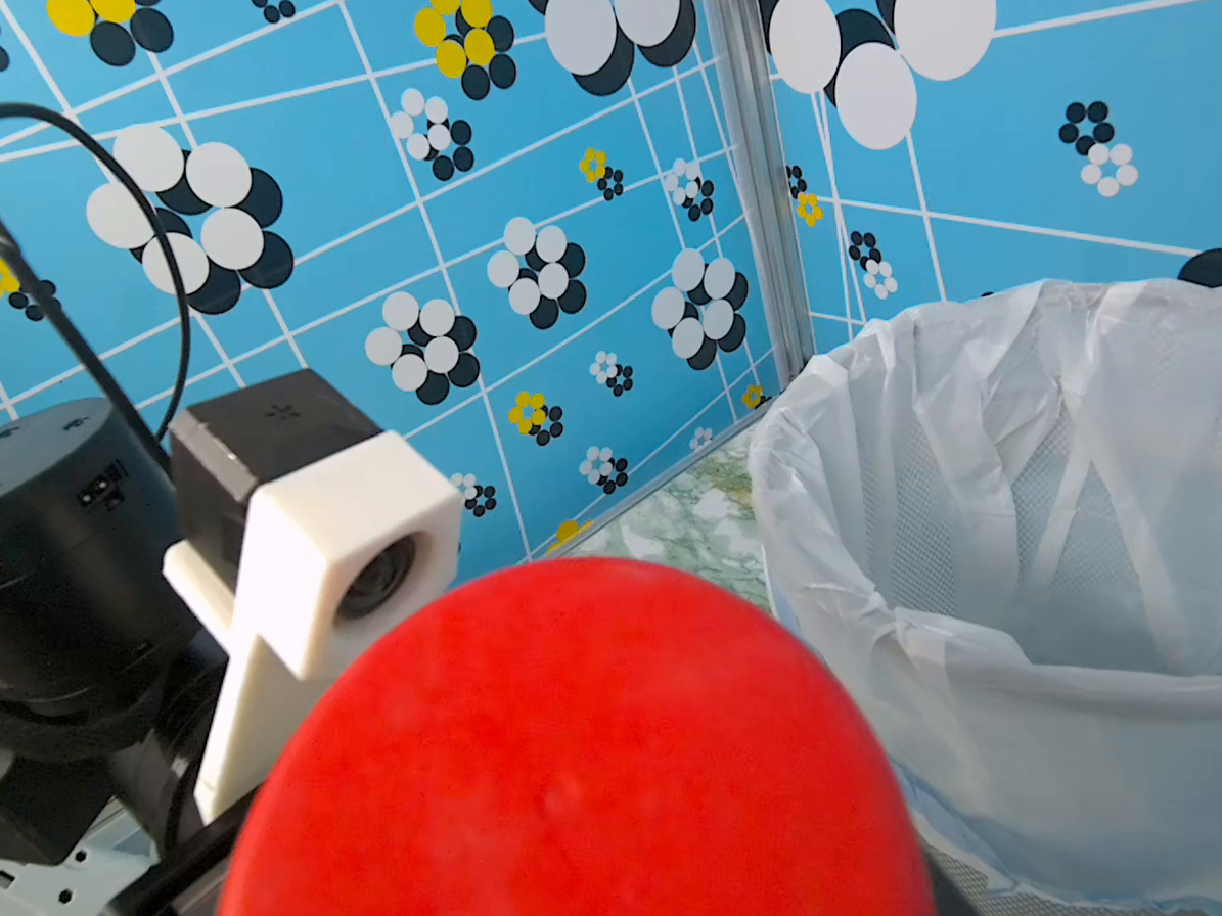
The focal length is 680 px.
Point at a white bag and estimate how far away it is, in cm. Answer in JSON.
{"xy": [1133, 518], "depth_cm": 35.9}
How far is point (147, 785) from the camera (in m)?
0.188
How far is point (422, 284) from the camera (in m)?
0.652
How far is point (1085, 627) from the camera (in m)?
0.413
